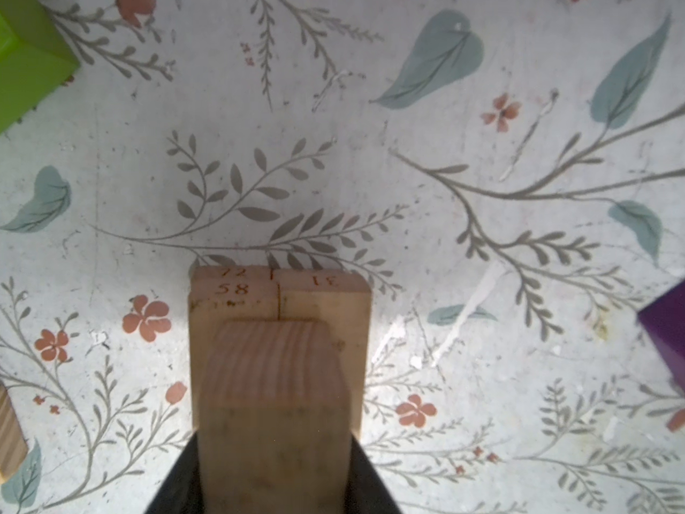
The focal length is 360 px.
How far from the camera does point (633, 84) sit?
0.421ft

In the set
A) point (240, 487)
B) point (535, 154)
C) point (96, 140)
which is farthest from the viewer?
point (535, 154)

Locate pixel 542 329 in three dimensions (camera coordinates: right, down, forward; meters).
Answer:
(0.070, 0.024, 0.146)

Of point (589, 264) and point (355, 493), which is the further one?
point (589, 264)

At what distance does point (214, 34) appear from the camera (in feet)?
0.327

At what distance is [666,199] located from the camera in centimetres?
14.1

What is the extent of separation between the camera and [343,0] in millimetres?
105

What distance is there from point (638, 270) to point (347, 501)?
0.423ft

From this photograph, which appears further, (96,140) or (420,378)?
(420,378)

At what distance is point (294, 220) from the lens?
0.389ft

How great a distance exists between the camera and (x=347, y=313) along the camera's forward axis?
0.323 feet

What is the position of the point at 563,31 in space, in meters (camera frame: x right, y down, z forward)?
(0.064, -0.063, 0.120)

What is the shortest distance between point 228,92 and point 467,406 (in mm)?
136

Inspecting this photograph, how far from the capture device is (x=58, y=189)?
0.331ft

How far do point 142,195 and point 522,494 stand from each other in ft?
0.601

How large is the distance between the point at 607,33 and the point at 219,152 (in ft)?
0.400

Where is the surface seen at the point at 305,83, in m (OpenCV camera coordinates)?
(-0.012, -0.050, 0.108)

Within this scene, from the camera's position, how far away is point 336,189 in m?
0.119

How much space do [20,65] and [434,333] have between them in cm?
14.6

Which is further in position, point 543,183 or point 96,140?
point 543,183

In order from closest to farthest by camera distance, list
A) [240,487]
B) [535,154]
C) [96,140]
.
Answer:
1. [240,487]
2. [96,140]
3. [535,154]

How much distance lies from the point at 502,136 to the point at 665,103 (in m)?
0.051

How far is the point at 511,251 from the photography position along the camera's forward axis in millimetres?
136
